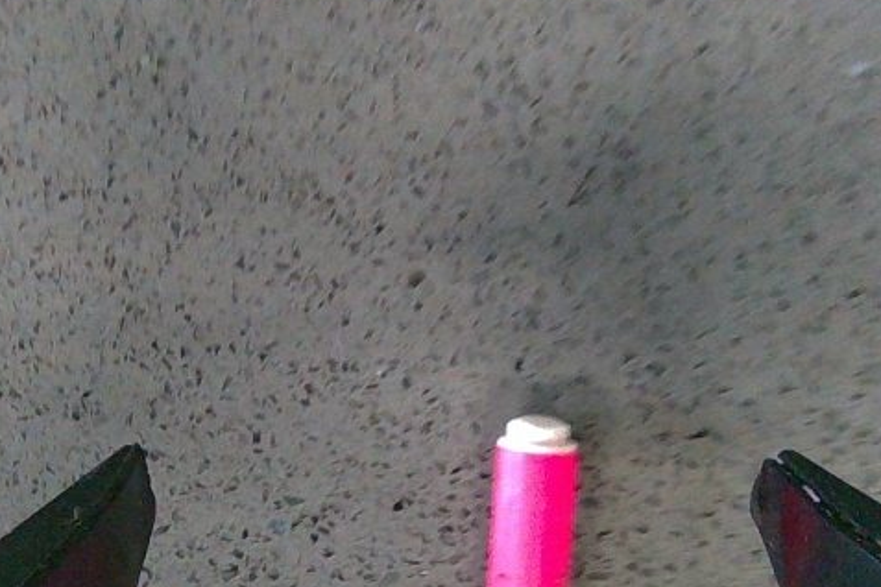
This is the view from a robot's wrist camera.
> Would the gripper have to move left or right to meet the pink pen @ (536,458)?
right
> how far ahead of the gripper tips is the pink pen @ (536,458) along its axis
roughly 0.030 meters
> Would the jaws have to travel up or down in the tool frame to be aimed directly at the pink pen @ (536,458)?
down
